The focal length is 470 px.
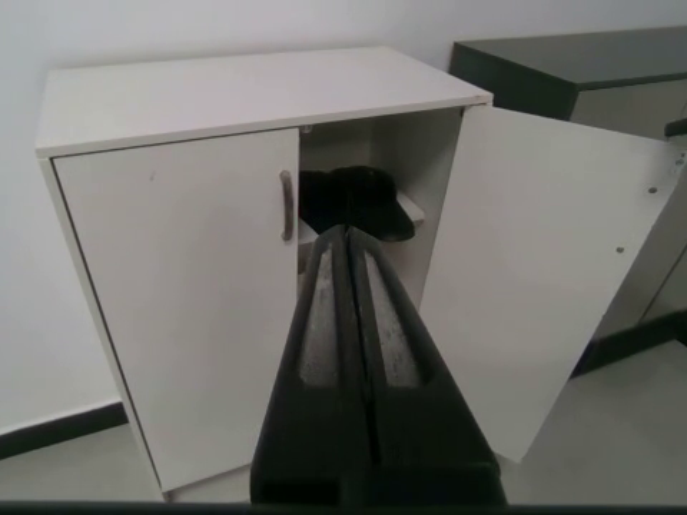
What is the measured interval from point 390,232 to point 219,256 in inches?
9.85

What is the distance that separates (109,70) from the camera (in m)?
0.566

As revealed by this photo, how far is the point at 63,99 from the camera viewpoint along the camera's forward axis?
46.6cm

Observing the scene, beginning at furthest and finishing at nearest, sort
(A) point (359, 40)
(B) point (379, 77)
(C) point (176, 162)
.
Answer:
1. (A) point (359, 40)
2. (B) point (379, 77)
3. (C) point (176, 162)

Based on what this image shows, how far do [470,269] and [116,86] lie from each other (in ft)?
1.697

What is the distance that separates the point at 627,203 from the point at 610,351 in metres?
0.799

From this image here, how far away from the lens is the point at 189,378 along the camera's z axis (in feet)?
1.992

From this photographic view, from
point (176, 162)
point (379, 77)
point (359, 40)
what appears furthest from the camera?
point (359, 40)

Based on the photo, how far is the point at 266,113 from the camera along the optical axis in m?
0.461

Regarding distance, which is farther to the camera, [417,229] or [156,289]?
[417,229]

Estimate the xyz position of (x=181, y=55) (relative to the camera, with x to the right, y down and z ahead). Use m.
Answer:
(-0.224, -0.279, 0.634)

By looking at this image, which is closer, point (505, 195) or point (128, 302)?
point (128, 302)

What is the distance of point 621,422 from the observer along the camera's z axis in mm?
1142

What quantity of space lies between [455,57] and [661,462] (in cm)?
97.1

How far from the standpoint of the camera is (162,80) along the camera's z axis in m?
0.531

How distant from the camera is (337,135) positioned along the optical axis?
813mm

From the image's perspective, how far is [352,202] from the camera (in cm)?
70.8

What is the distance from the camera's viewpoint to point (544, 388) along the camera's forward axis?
2.381ft

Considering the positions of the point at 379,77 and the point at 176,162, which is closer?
the point at 176,162

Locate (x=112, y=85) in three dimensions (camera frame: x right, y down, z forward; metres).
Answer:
(-0.261, -0.195, 0.513)

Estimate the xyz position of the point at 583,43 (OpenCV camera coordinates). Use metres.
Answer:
(0.407, -0.366, 0.836)

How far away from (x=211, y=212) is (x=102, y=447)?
0.726 meters

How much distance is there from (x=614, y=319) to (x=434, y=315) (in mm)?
564
